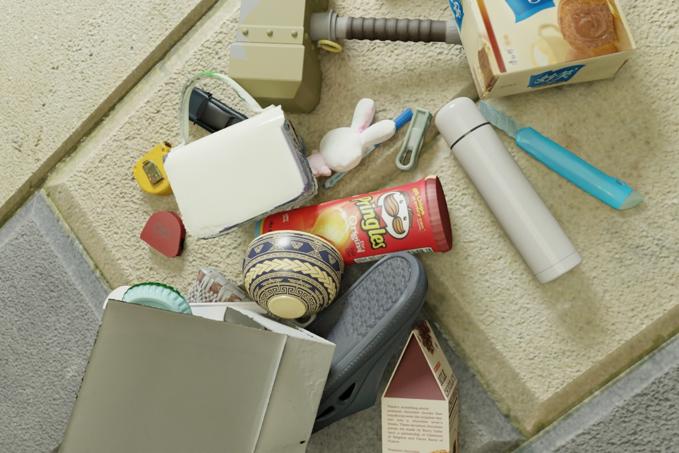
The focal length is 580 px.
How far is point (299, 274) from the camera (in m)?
0.598
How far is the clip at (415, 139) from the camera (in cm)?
68.0
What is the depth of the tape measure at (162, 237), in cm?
77.0
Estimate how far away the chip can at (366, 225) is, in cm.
66.7
